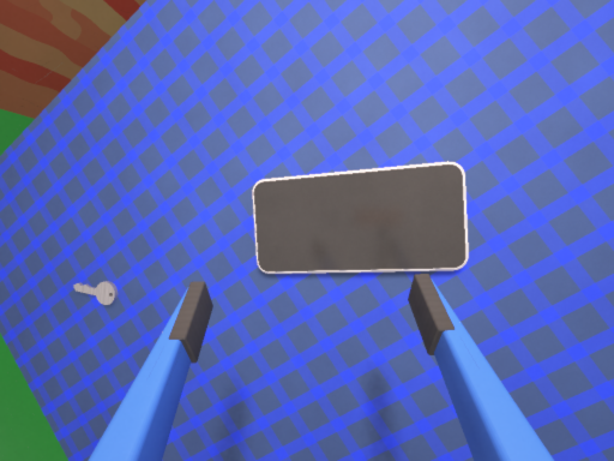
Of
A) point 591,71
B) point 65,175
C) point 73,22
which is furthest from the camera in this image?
point 73,22

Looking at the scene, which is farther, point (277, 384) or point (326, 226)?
point (277, 384)

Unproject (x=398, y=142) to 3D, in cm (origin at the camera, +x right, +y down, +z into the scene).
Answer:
(6.9, -6.6, 22.3)

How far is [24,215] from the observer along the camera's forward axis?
1.021 feet

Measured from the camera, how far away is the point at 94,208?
0.290 m

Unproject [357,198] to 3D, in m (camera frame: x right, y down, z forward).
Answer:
(0.039, -0.024, 0.224)

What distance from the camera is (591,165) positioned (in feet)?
0.644

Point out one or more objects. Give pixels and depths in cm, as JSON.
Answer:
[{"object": "phone", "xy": [363, 221], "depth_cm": 22.4}, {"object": "key", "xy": [101, 292], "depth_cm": 28.8}]

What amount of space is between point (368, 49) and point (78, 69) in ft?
1.875

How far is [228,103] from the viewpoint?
0.253 m

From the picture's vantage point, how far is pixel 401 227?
21.8cm

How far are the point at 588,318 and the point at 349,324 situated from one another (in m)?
0.161

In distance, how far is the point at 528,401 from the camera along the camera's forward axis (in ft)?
0.692

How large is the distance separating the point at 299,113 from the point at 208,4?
12.7cm

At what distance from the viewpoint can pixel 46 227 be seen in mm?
305

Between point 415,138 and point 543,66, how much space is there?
0.302ft

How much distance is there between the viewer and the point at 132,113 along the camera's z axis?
27.6 centimetres

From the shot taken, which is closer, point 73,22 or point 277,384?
point 277,384
